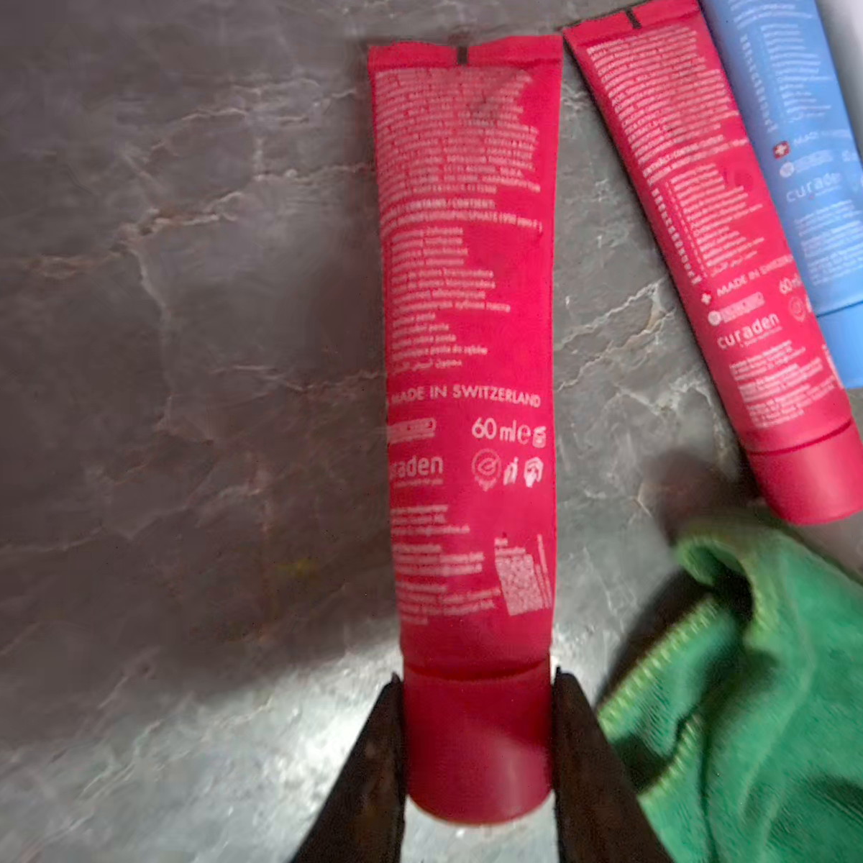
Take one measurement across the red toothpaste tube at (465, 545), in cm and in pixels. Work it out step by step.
Real size ≈ 15.3 cm
Opposite edges: (465, 48), (465, 825)
Size in pixels = 825 - 48 = 777 px
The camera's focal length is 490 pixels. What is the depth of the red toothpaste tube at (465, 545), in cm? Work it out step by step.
Distance = focal length × real size / size in pixels = 490 × 15.3 / 777 = 9.6 cm
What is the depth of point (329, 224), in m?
0.124
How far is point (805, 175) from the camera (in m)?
0.139
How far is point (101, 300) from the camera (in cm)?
11.1
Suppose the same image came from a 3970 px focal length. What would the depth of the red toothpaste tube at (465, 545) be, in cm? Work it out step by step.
Distance = focal length × real size / size in pixels = 3970 × 15.3 / 777 = 78.2 cm
